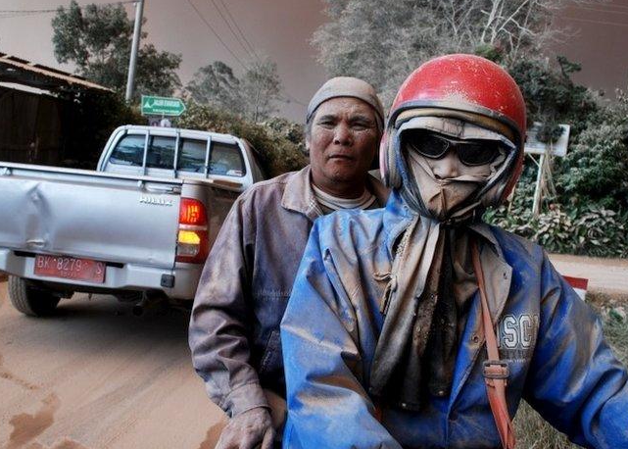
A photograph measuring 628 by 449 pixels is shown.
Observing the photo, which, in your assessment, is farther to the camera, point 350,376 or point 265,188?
point 265,188

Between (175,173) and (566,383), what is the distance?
6.08m

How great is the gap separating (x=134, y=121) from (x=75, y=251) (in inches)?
496

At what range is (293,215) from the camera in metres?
2.02

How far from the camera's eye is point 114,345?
191 inches

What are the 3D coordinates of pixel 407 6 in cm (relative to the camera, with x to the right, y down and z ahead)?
(400, -937, 2337)

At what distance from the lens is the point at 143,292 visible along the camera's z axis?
4.39 metres

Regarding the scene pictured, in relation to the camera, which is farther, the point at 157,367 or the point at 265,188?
the point at 157,367

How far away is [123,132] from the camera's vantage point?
6.85m

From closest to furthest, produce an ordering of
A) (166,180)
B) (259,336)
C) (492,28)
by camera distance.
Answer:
(259,336), (166,180), (492,28)

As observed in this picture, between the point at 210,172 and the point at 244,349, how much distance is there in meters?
5.31

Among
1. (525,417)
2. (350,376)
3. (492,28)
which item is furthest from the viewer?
(492,28)

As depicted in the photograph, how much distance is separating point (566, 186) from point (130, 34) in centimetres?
2458

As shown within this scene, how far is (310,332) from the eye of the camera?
3.92ft

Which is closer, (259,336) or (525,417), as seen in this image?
(259,336)

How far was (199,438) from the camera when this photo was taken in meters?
3.39

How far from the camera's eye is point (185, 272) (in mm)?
4132

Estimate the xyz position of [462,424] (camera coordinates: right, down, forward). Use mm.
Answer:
(344, 460, 1257)

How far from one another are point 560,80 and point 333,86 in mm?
12332

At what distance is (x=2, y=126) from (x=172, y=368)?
9404mm

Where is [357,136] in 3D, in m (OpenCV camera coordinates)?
(0.17, -0.34, 2.12)

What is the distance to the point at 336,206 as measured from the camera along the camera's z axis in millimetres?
2140

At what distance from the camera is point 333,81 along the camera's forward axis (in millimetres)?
2214
